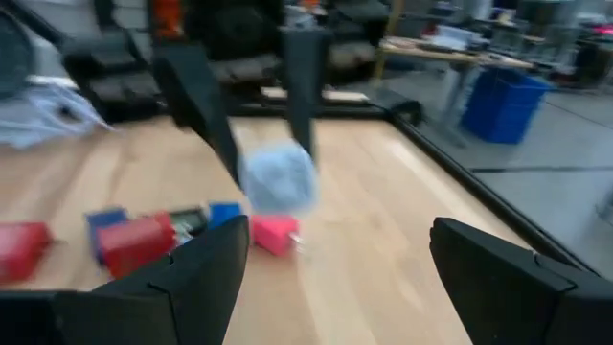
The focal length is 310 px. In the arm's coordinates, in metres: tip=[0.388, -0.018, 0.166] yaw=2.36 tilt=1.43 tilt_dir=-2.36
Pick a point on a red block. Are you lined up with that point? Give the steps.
Red block: pixel (26, 240)
Where the gripper would land if lowered vertically: below the image
Offset right in the image ≈ -0.234 m
Offset up in the image ≈ 0.110 m
Image right, in the arm's axes = (cos(yaw), sin(yaw)) = (cos(2.36), sin(2.36)) = (-0.710, 0.704)
Image up, in the arm's axes = (-sin(yaw), cos(yaw)) = (-0.704, -0.710)
Move = offset right · image right + offset up · image up = -0.234 · (-0.710, 0.704) + 0.110 · (-0.704, -0.710) = (0.089, -0.243) m
Target = tip + move = (0.388, -0.018) + (0.089, -0.243) = (0.477, -0.261) m
Distance to move = √(0.089² + (-0.243)²) = 0.259 m
Lined up (within 0.02 m)? 0.259 ≥ 0.02, so no
